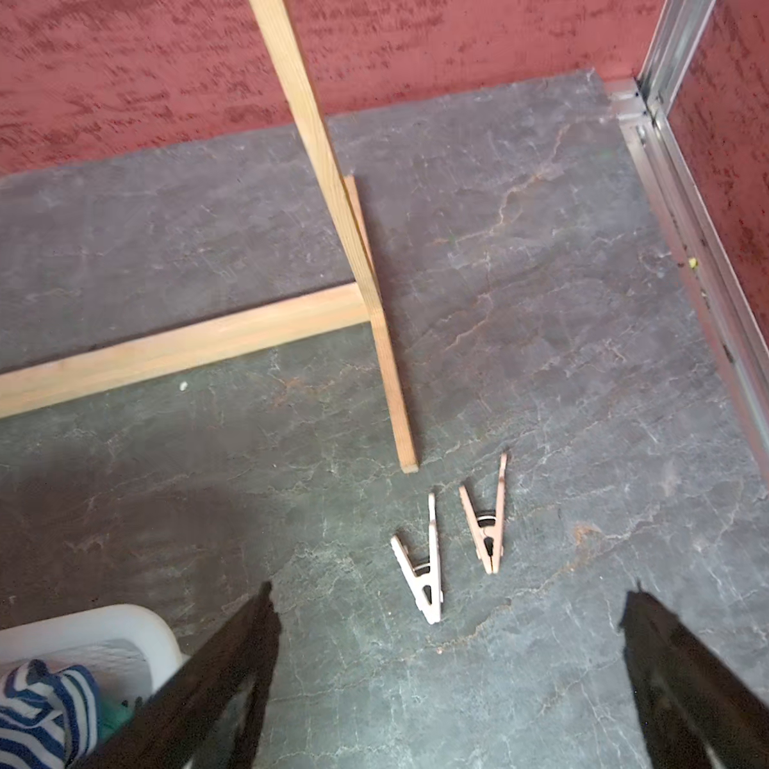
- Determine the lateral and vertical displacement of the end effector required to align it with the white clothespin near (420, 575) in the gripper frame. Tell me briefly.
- Move 19 mm left and 169 mm down.
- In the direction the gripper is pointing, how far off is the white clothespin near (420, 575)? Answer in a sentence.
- Projected onto the approach axis, the distance from the fingertips to the white clothespin near (420, 575) comes to 155 mm.
